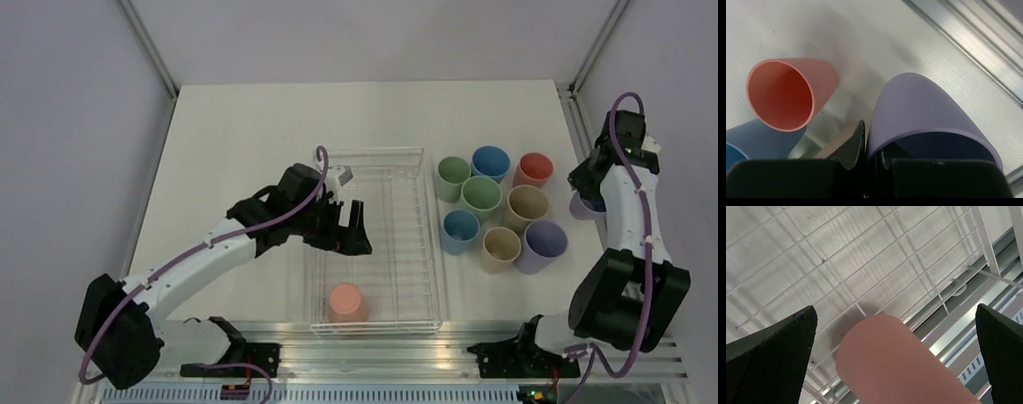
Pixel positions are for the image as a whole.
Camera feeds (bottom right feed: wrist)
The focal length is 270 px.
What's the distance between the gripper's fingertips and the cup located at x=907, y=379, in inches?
3.5
